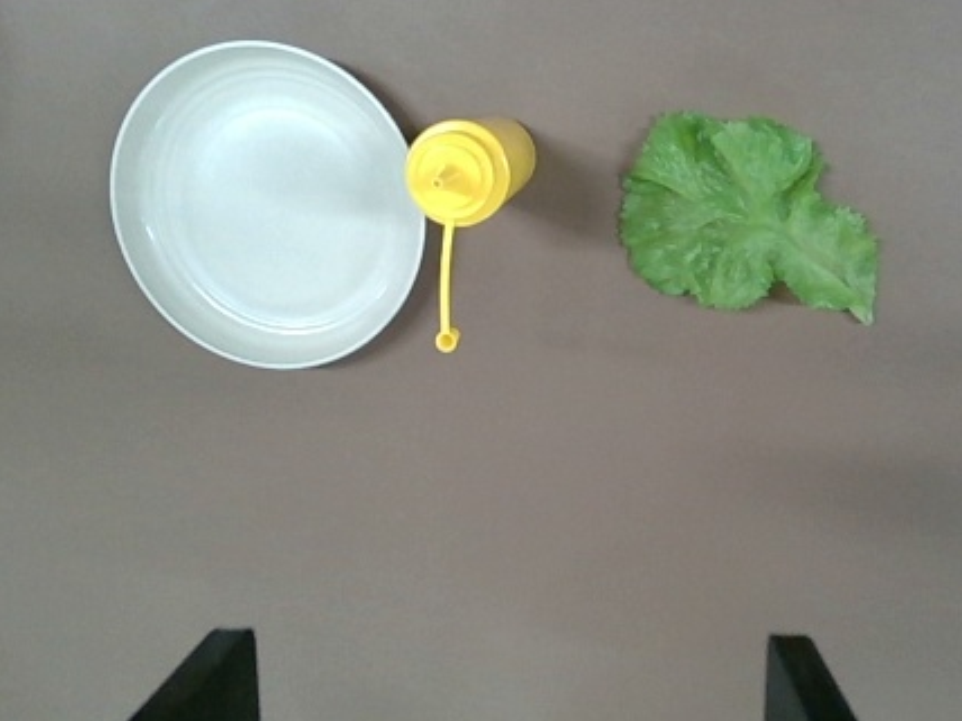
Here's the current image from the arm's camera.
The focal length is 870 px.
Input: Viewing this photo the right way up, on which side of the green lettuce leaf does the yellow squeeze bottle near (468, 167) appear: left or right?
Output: left
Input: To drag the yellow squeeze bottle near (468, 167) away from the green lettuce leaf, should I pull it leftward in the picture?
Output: yes
